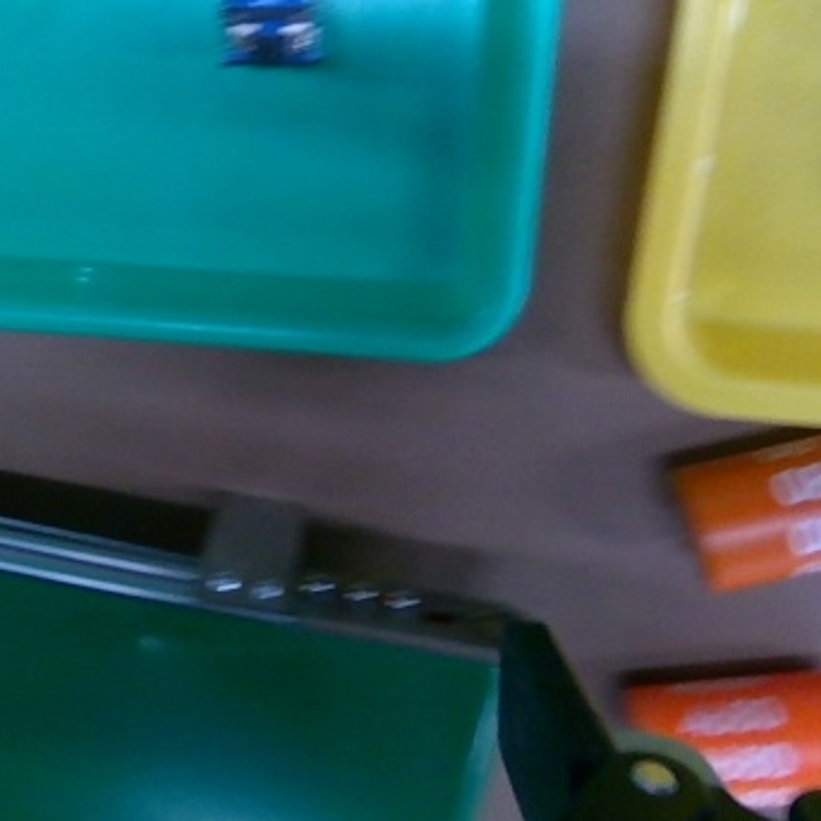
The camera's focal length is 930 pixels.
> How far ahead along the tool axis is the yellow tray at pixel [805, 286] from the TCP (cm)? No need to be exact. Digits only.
16
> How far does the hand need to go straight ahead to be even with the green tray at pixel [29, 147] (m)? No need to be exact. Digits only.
0.18
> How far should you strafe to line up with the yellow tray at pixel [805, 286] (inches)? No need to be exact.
7 to the right
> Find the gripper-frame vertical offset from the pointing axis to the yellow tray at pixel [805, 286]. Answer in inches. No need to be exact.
2 up
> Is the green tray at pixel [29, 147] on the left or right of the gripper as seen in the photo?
left
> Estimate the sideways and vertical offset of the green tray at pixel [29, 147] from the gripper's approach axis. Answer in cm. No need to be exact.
8 to the left, 10 up
